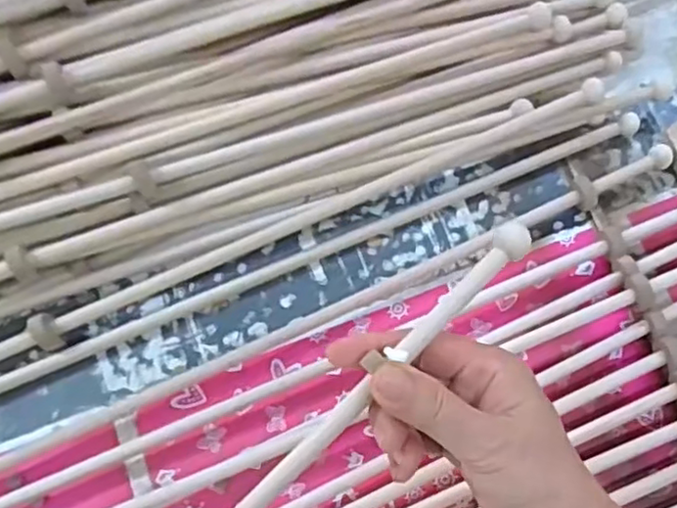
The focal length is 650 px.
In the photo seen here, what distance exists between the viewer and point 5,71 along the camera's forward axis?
1.658 ft

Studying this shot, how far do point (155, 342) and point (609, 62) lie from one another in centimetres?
40.5

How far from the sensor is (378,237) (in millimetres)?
503

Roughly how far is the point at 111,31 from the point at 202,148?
10.0 cm

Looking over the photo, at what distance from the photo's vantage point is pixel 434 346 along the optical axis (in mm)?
315

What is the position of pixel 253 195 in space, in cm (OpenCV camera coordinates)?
(-5.7, -3.9, 51.3)

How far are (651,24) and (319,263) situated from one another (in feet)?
1.14

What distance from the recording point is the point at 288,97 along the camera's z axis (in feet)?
1.72

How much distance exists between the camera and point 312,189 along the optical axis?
51.9cm

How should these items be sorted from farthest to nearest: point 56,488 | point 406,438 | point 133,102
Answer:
point 133,102
point 56,488
point 406,438

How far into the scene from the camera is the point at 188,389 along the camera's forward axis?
476 mm

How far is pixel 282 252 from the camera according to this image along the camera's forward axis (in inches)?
20.17

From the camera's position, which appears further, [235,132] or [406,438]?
[235,132]

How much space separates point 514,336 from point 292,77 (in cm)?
25.4

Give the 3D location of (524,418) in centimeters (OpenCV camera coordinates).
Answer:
(8.6, 7.6, 28.2)

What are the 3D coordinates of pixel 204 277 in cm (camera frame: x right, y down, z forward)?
(-9.3, 2.1, 51.2)

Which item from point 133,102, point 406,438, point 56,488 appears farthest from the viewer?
point 133,102

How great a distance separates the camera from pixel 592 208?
46.7 cm

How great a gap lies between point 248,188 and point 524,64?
231 mm

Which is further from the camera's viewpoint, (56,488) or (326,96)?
(326,96)

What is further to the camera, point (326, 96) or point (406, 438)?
point (326, 96)

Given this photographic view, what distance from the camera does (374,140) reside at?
1.705ft

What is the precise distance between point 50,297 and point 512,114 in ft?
1.19
